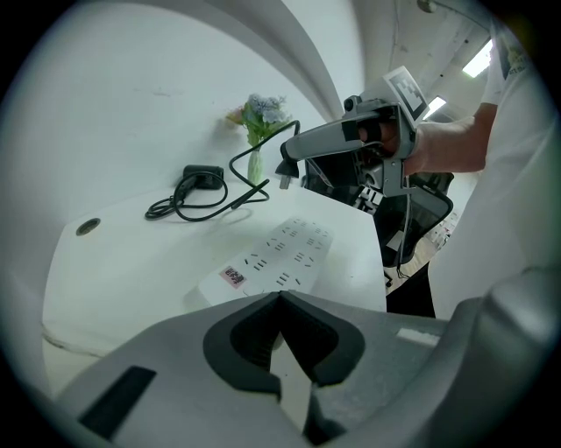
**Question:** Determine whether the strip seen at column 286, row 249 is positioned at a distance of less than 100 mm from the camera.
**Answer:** no

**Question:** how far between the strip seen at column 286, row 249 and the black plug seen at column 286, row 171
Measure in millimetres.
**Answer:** 100 mm

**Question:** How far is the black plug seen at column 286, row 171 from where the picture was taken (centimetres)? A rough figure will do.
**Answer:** 14 cm

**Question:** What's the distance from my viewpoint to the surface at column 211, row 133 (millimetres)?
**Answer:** 397 mm

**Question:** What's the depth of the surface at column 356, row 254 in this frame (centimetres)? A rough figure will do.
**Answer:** 25 cm

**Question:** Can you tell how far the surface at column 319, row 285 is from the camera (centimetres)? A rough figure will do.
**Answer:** 17 cm

